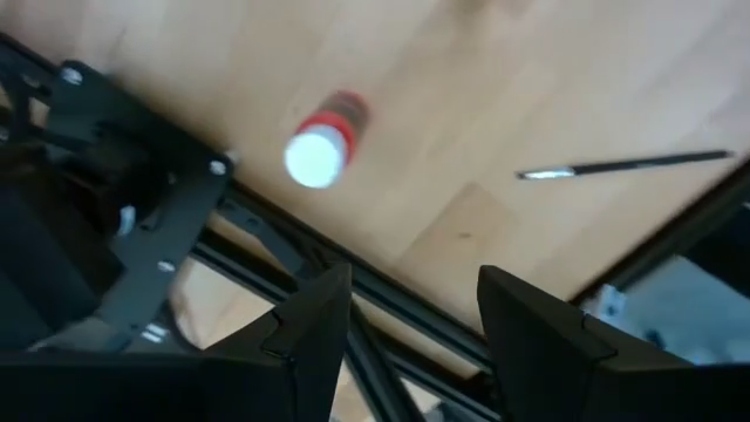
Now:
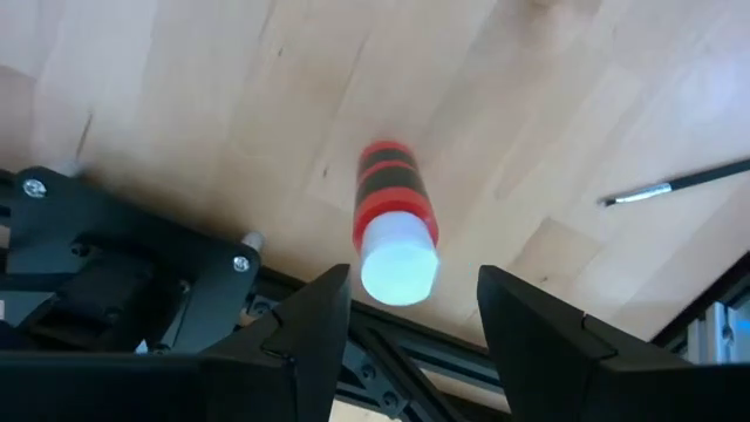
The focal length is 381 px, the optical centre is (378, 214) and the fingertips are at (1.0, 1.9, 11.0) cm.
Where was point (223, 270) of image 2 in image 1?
[202, 169]
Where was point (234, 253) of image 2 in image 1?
[213, 158]
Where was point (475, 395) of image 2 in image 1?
[398, 332]
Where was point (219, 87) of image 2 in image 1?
[224, 25]
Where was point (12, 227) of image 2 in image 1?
[51, 106]
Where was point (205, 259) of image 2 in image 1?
[191, 158]
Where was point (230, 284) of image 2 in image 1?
[206, 183]
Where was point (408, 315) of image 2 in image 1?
[348, 245]
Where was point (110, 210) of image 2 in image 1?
[126, 107]
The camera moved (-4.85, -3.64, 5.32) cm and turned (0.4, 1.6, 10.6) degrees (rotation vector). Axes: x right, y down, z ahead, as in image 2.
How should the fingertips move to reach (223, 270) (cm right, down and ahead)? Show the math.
Match in image 1: (202, 169)
Lens distortion: small
Without the rotation = (202, 169) rotated by (-0.4, -1.6, -10.6) degrees = (184, 206)
Shift in y = 206 - 270 = -64 px
Pixels from centre = 206 - 214 = -8 px
Depth = (focal length * move down - pixels from centre * move ahead) / shift = (381 * (-3.64) - (-8) * 5.32) / (-64) = (-1386.84 - (-42.56)) / (-64) = -1344.28 / (-64) = 21.0 cm
Right of the camera = (x - centre x) * depth / focal length = (223 - 378) * 21.0 / 381 = -8.5 cm
Down from the camera = (y - centre y) * depth / focal length = (270 - 214) * 21.0 / 381 = 3.1 cm
From the fingertips = (right, down, depth) - fingertips = (-8.5, 3.1, 21.0) - (1.0, 1.9, 11.0) = (-9.5, 1.2, 10.0) cm
Is that point where the fingertips would close? no
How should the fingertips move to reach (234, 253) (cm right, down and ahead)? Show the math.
Match in image 1: (213, 158)
Lens distortion: small
Without the rotation = (213, 158) rotated by (-0.4, -1.6, -10.6) degrees = (193, 193)
Shift in y = 193 - 253 = -60 px
Pixels from centre = 193 - 214 = -21 px
Depth = (focal length * move down - pixels from centre * move ahead) / shift = (381 * (-3.64) - (-21) * 5.32) / (-60) = (-1386.84 - (-111.72)) / (-60) = -1275.12 / (-60) = 21.3 cm
Right of the camera = (x - centre x) * depth / focal length = (234 - 378) * 21.3 / 381 = -8.1 cm
Down from the camera = (y - centre y) * depth / focal length = (253 - 214) * 21.3 / 381 = 2.2 cm
From the fingertips = (right, down, depth) - fingertips = (-8.1, 2.2, 21.3) - (1.0, 1.9, 11.0) = (-9.1, 0.3, 10.3) cm
Is that point where the fingertips would close? no
